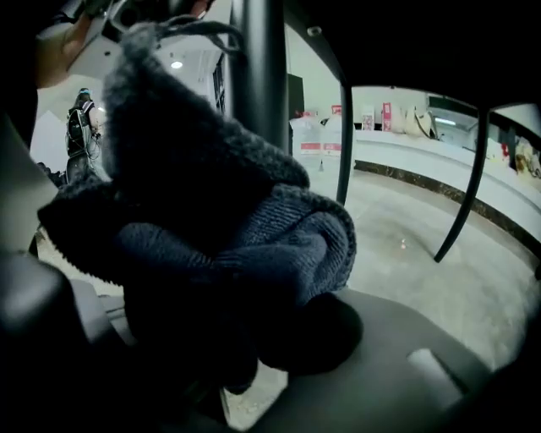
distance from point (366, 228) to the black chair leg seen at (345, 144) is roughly 27.2 cm
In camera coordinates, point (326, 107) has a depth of 132.9 cm.
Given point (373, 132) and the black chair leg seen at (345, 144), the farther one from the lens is point (373, 132).
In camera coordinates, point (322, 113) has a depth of 141.4 cm.
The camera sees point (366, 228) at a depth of 36.0 cm.
